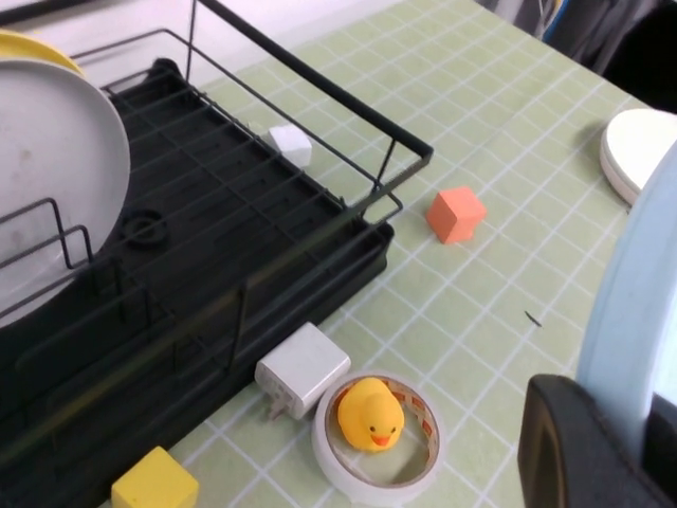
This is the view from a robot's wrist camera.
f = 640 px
How wide must the gripper open to fit around the yellow duck at <368, 414>? Measure in cm. Return JSON.
Answer: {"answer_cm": 4.8}
The white adapter at <302, 368> — how wide is it in reality? Measure in cm. Return JSON.
Answer: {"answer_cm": 5.9}
From this photo, how wide is the orange block at <455, 215>? Measure in cm. Return JSON.
Answer: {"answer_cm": 5.2}
Of the yellow duck at <368, 414> and the white cube at <288, 143>, which has the smaller depth? Return JSON.
Answer: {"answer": "yellow duck"}
